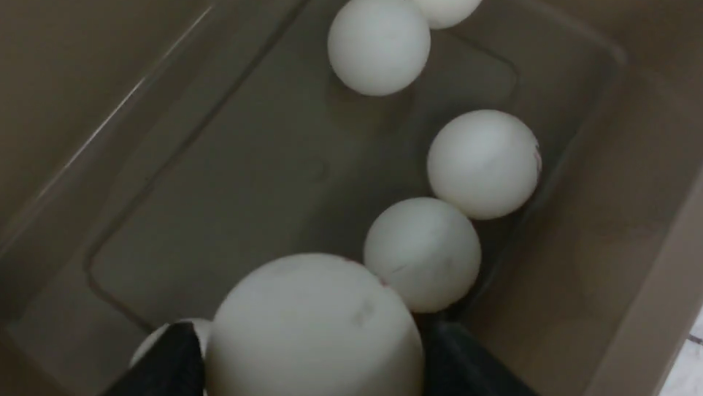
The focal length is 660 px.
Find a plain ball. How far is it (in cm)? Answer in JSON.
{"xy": [379, 30], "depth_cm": 26.9}
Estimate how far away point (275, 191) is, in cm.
27.9
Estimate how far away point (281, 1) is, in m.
0.32
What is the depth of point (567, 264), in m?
0.21
